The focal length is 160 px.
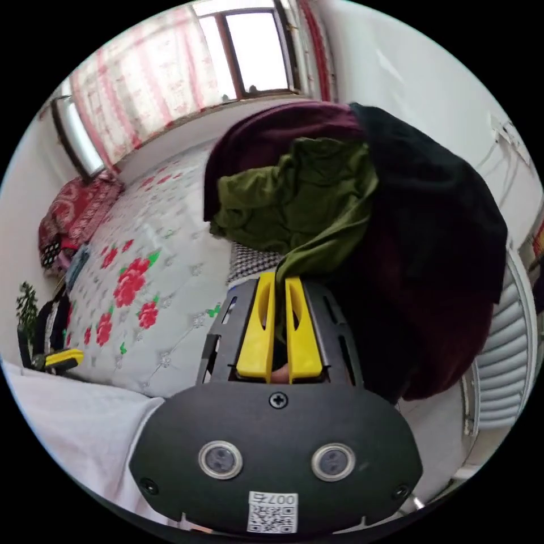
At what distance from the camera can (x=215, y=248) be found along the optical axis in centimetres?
60.2

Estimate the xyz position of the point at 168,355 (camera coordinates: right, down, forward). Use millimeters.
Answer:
(-319, 245, 406)

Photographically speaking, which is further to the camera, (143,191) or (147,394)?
(143,191)

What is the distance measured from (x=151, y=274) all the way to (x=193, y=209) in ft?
1.42

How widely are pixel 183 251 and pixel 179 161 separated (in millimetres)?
1875

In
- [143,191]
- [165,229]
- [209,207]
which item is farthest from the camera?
[143,191]

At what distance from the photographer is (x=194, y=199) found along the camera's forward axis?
2.829ft

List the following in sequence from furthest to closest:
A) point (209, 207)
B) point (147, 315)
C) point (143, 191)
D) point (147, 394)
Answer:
point (143, 191) > point (209, 207) > point (147, 315) > point (147, 394)

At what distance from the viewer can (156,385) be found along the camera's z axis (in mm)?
357

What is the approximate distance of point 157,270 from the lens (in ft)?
1.97

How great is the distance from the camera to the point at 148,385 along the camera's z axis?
1.165 feet

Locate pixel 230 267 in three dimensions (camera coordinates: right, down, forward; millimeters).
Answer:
(-137, -34, 534)

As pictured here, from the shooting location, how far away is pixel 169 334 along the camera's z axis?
443mm

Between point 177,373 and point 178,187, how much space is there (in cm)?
130.4

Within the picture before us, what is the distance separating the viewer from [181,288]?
1.734 feet

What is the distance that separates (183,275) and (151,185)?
1.63 meters

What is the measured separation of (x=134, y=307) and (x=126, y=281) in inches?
7.88

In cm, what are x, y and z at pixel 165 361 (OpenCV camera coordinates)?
(-32.9, 26.3, 39.7)

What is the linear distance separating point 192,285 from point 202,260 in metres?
0.11

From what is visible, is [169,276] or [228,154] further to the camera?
[169,276]

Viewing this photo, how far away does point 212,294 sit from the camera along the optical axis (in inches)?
19.54

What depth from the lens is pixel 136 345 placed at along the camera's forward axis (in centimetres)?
43.3

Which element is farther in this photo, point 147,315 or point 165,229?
point 165,229
